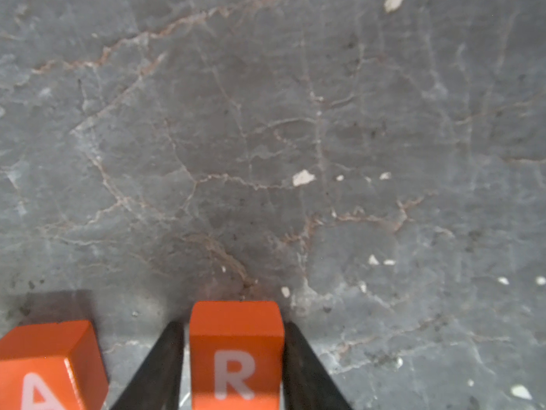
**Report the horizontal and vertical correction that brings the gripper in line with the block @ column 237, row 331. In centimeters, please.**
Right: 0.0 cm; up: 1.5 cm.

